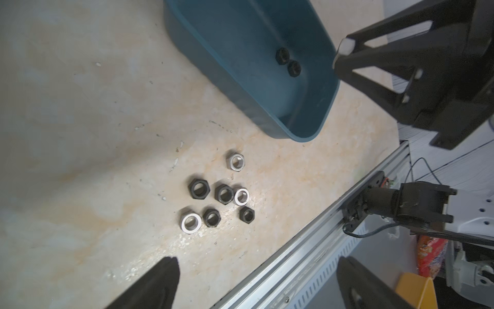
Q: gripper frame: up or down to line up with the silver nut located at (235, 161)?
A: down
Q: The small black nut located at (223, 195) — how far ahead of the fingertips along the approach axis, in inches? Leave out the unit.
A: 5.3
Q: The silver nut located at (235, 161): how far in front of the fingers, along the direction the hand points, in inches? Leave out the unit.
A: 6.5
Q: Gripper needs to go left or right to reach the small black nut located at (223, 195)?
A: left
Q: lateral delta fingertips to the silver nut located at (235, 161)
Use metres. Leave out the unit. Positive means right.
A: -0.025
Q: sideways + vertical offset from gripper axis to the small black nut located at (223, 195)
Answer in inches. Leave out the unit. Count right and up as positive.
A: (-1.6, -2.3)
